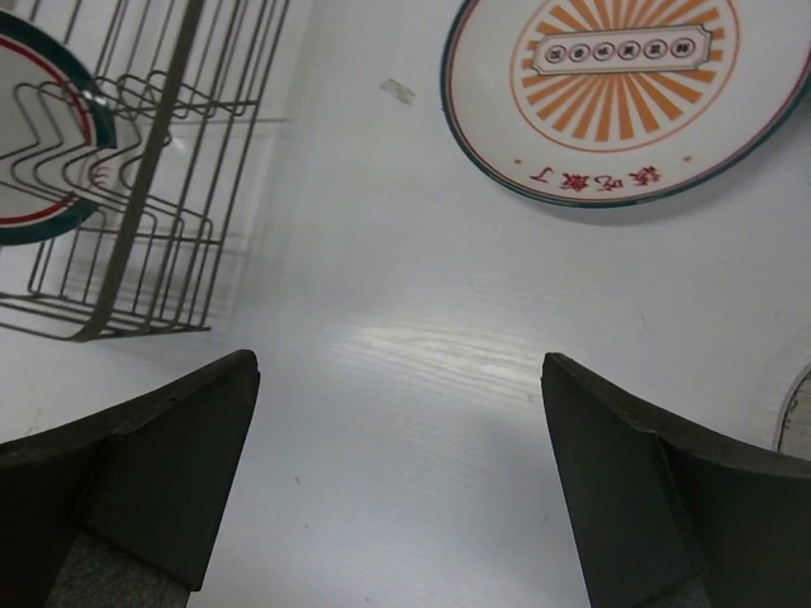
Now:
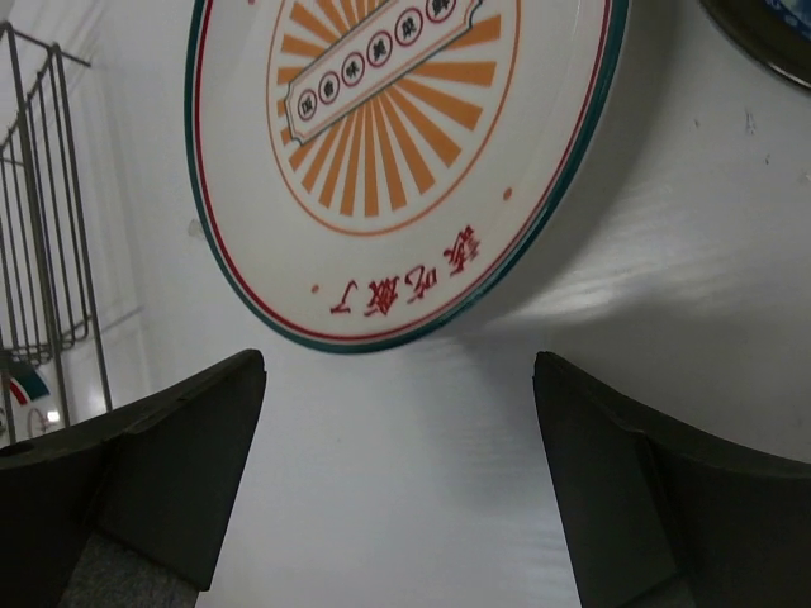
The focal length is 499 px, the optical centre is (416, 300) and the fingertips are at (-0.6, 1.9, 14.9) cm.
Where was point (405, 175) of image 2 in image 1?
[614, 125]
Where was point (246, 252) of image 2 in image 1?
[469, 121]
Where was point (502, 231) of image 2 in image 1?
[682, 173]
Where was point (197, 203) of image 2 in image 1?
[441, 76]
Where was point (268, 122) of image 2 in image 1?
[514, 48]
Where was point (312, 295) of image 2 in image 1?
[514, 164]
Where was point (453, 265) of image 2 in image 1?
[636, 181]
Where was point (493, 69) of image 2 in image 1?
[700, 96]
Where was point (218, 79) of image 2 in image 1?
[491, 9]
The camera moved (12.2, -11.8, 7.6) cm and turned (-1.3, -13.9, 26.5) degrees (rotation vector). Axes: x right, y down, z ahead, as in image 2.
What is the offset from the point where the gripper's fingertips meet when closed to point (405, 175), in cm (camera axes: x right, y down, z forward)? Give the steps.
Match in image 1: (614, 125)
Lens distortion: small
Corrected for the turn = (614, 125) rotated by (1.3, 13.9, -26.5) degrees = (649, -17)
Parallax in x = 649 - 405 = 244 px
Pixels from centre = 649 - 416 = 233 px
Depth = (focal length * move right - pixels from centre * move ahead) / parallax = (499 * 12.2 - 233 * 7.6) / 244 = (6087.8 - 1770.8) / 244 = 4317 / 244 = 17.7 cm
Right of the camera = (x - centre x) * depth / focal length = (405 - 416) * 17.7 / 499 = -0.4 cm
Down from the camera = (y - centre y) * depth / focal length = (175 - 300) * 17.7 / 499 = -4.4 cm
From the fingertips = (right, down, depth) - fingertips = (-0.4, -4.4, 17.7) - (-0.6, 1.9, 14.9) = (0.2, -6.3, 2.8) cm
Would the fingertips close on that exact spot? no
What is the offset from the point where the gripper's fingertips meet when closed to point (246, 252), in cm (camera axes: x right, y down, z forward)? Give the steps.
Match in image 1: (469, 121)
Lens distortion: small
Corrected for the turn = (469, 121) rotated by (1.3, 13.9, -26.5) degrees = (499, 69)
Parallax in x = 499 - 246 = 253 px
Pixels from centre = 499 - 416 = 83 px
Depth = (focal length * move right - pixels from centre * move ahead) / parallax = (499 * 12.2 - 83 * 7.6) / 253 = (6087.8 - 630.8) / 253 = 5457 / 253 = 21.6 cm
Right of the camera = (x - centre x) * depth / focal length = (246 - 416) * 21.6 / 499 = -7.4 cm
Down from the camera = (y - centre y) * depth / focal length = (252 - 300) * 21.6 / 499 = -2.1 cm
From the fingertips = (right, down, depth) - fingertips = (-7.4, -2.1, 21.6) - (-0.6, 1.9, 14.9) = (-6.8, -4.0, 6.7) cm
Would the fingertips close on that exact spot? no
